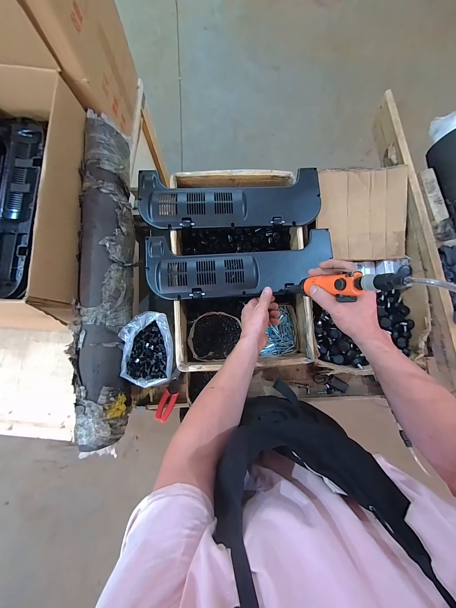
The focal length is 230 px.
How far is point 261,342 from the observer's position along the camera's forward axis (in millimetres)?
517

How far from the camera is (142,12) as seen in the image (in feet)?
5.004

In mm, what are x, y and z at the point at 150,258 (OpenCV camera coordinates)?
(-192, -113, 578)

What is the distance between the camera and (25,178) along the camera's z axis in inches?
23.94

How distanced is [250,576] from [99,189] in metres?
0.740

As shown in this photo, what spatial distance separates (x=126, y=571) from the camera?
0.736 ft

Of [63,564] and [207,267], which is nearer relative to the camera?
[207,267]

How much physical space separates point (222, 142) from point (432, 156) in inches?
47.36

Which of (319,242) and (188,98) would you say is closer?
(319,242)

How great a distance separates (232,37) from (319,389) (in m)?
2.586

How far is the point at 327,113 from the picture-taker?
169.2cm

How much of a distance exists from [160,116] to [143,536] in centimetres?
195.4

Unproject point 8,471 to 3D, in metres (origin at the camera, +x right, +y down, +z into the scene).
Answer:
(-1.188, 0.905, 1.261)

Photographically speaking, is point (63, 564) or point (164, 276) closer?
point (164, 276)

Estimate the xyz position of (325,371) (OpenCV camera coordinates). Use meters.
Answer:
(0.324, 0.225, 0.772)

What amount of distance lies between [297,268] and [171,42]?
2.061m

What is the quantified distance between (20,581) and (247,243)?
206.1 centimetres

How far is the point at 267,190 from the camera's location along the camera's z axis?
625 mm

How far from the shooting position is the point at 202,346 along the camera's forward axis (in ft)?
2.238

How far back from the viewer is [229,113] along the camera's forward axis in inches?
68.25

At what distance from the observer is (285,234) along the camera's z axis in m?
0.697

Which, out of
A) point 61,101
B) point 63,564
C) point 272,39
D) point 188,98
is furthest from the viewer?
point 272,39

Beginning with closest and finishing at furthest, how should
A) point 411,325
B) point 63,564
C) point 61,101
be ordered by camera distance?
point 61,101, point 411,325, point 63,564
